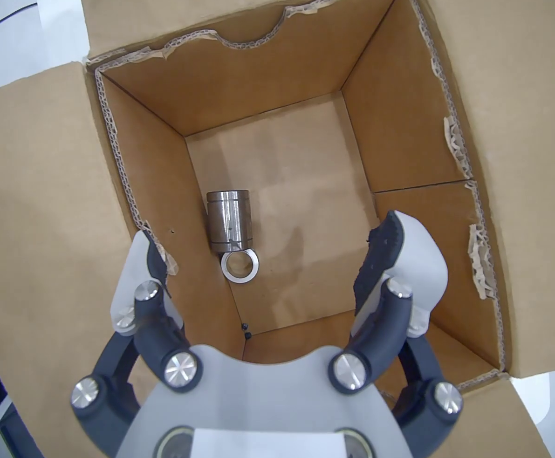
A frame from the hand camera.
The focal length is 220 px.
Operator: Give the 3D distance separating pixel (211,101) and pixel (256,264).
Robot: Close to 196 millimeters.
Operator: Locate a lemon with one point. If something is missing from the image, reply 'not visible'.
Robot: not visible
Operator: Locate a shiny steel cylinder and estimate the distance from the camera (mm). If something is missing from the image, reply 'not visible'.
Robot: (229,226), 252 millimeters
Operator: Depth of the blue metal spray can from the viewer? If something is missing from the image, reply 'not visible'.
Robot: not visible
